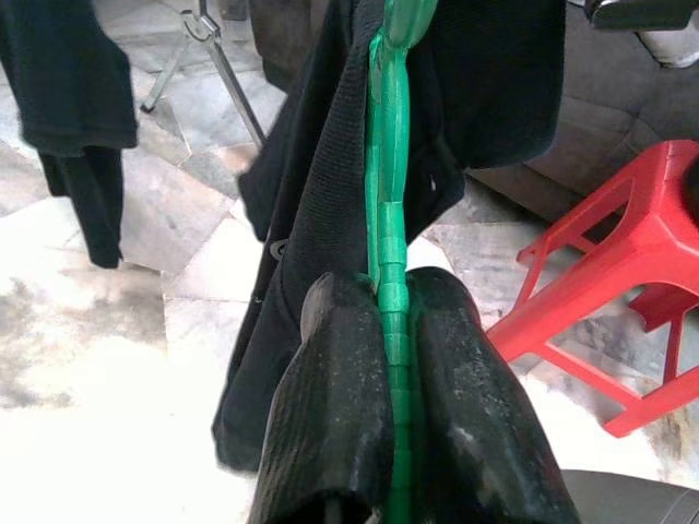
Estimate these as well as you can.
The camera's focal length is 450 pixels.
more distant of point x=427, y=286 / point x=202, y=486 - Point x=202, y=486
point x=46, y=486 range from camera - 0.652 m
point x=71, y=404 depth estimate - 0.714 m
estimated 3D distance, point x=675, y=454 to point x=213, y=133 - 1.232 m
point x=422, y=502 camera range - 0.063 m
more distant: point x=675, y=454 or point x=213, y=133 - Point x=213, y=133
